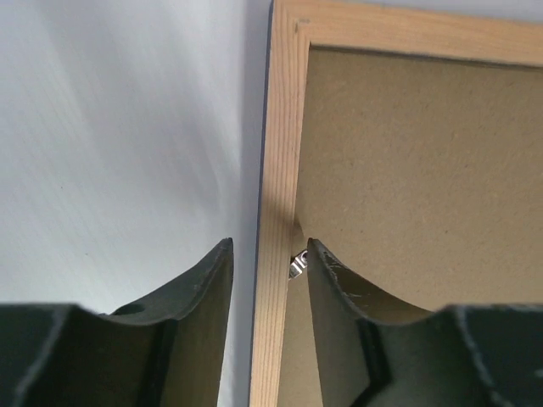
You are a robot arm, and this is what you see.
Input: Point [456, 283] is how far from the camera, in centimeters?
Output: 18.0 cm.
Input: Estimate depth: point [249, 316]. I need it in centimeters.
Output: 17.6 cm.
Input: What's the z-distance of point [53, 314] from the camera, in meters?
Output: 0.034 m.
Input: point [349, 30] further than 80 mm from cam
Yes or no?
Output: Yes.
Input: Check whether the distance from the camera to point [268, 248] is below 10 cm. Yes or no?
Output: No.
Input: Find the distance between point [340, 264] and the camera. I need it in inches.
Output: 4.3 in.
